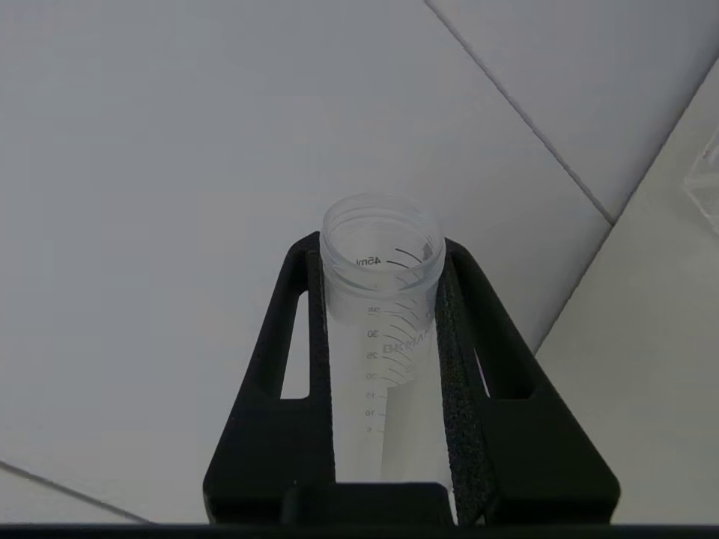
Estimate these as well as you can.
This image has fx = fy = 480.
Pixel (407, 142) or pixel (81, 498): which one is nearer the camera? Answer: pixel (81, 498)
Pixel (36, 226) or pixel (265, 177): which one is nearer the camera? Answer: pixel (36, 226)
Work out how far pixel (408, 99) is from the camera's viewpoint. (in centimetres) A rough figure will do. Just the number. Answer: 35
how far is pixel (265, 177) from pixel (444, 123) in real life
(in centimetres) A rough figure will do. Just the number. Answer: 14
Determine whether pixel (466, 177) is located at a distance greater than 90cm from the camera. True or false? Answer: False.
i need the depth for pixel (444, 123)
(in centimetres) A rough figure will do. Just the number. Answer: 36
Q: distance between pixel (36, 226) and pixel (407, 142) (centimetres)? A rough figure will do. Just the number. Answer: 24
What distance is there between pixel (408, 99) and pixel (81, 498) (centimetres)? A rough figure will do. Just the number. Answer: 34
